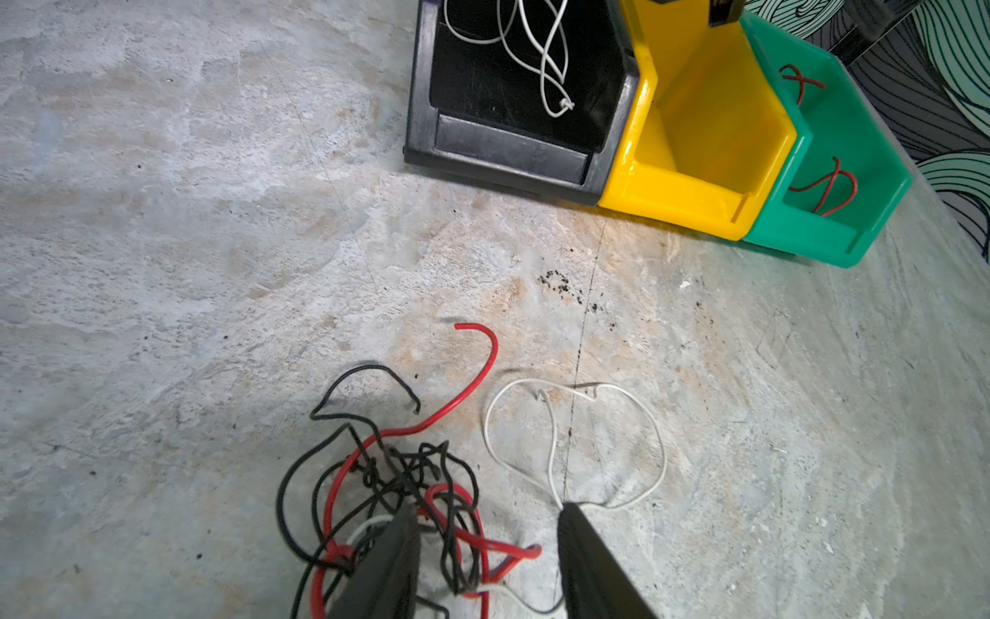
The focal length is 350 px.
Where's the green bin seen at <836, 236> relative to the claw, left or right? Answer: Right
how much to move the arm left or right and up or down so it lines up with the yellow bin seen at <681, 197>
In cm, please. Answer: 13.1 centimeters right, then 5.2 centimeters up
Along the gripper's pointing direction, how far is the fingertip plane from the green bin seen at <836, 236> in cm? Answer: 20.3 centimeters
Along the approach direction, how far must the gripper still advance to reach the yellow bin seen at <681, 197> in cm? Answer: 17.4 centimeters
